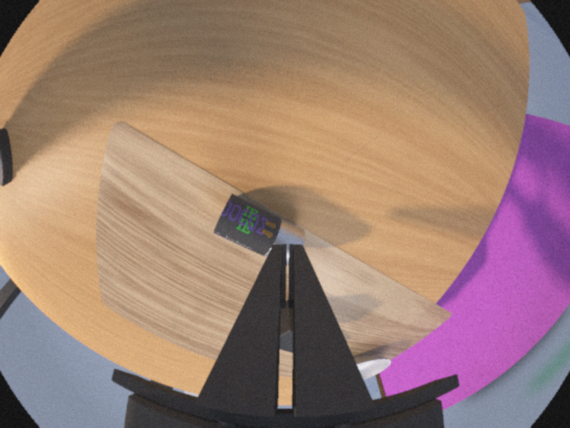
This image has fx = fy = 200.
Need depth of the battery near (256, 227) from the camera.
roughly 108 millimetres

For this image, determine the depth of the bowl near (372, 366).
roughly 258 millimetres

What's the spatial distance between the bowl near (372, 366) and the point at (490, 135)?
roughly 369 millimetres

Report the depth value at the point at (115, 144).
roughly 103 millimetres

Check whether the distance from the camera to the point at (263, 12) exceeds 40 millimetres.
yes

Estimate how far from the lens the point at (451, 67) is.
roughly 84 millimetres

